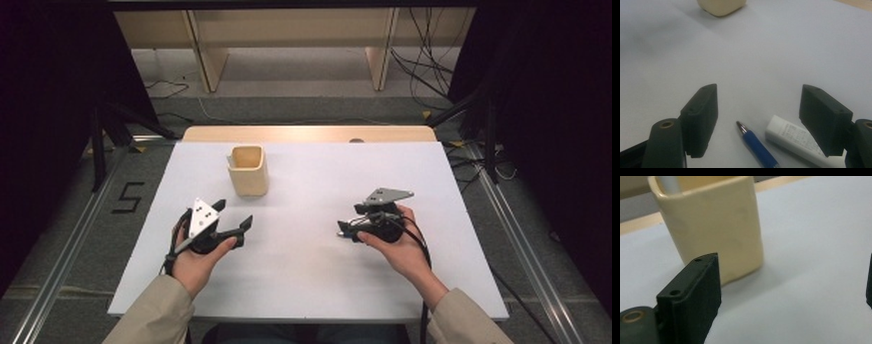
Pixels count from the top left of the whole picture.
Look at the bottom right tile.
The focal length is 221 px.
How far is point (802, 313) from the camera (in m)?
0.206
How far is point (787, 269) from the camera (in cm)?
25.4
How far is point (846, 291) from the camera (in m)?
0.222
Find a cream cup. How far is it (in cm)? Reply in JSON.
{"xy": [713, 216], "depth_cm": 18.4}
